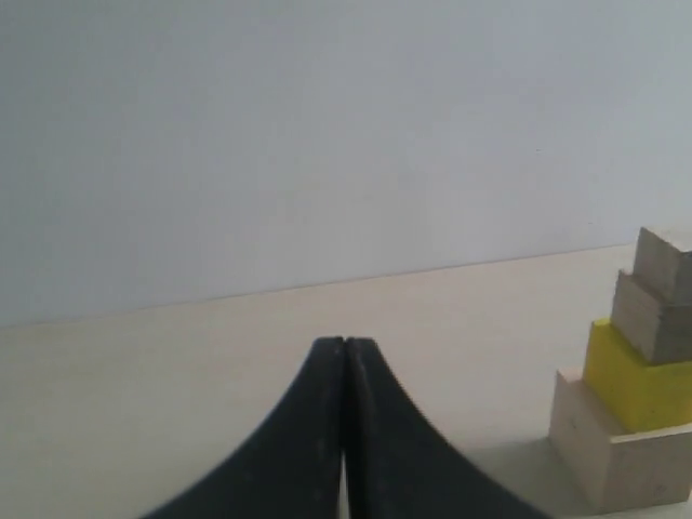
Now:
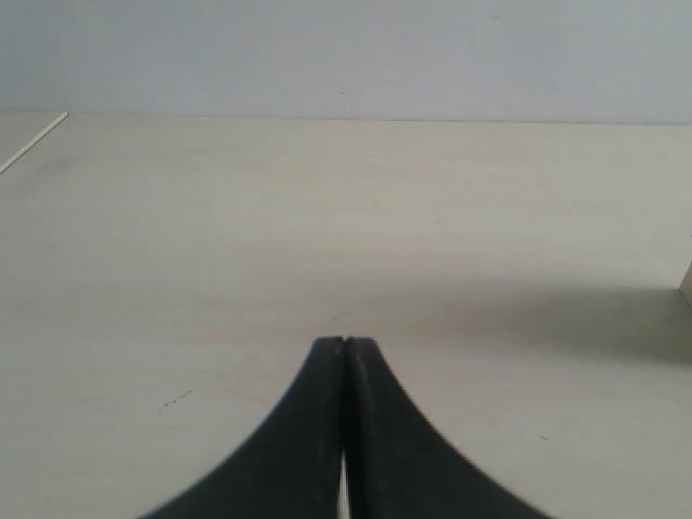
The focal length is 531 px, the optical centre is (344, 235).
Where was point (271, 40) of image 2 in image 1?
[174, 240]
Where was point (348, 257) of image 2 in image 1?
hidden
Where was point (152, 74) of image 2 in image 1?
[62, 284]
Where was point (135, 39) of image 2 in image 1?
[42, 258]
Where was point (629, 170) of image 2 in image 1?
[497, 313]
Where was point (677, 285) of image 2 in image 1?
[546, 433]
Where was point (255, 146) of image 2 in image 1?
[169, 341]
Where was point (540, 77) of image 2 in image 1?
[413, 237]
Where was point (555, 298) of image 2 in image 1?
hidden
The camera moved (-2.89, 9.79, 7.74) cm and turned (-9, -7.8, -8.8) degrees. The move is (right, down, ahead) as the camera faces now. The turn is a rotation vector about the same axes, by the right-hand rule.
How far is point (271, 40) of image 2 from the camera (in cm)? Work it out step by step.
Same point in image 1: (174, 240)
Lens distortion: small
With the camera's turn undone = (174, 240) rotated by (9, 7.8, 8.8) degrees = (256, 137)
Parallax in y = 137 - 40 = 97 px
Pixels from centre = 137 - 235 = -98 px
Depth = (focal length * move down - pixels from centre * move ahead) / parallax = (531 * 9.79 - (-98) * 7.74) / 97 = (5198.49 - (-758.52)) / 97 = 5957.01 / 97 = 61.4 cm
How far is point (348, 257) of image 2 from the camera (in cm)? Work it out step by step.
Same point in image 1: hidden, so can't triangulate
Depth: about 43.6 cm
